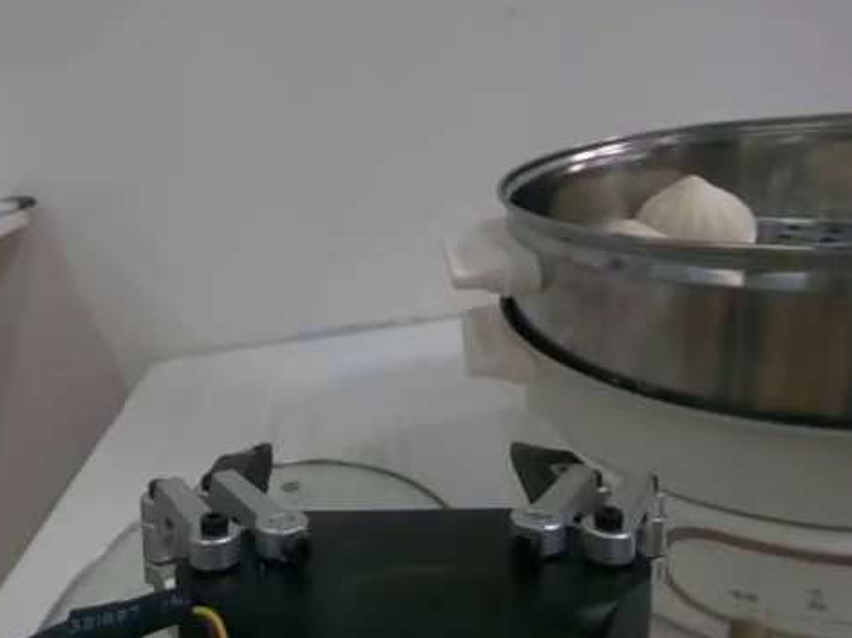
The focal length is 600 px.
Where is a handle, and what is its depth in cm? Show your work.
Location: (491, 264)
Edges: (447, 268), (530, 252)
Size in the image = √((530 - 447)² + (268 - 252)²) = 85 px
Physical size ≈ 4.4 cm
Depth = focal length × physical size / size in the image = 600 × 4.4 / 85 = 31.1 cm
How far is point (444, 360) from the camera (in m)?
0.628
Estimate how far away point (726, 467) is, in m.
0.253
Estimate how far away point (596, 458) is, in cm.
30.9
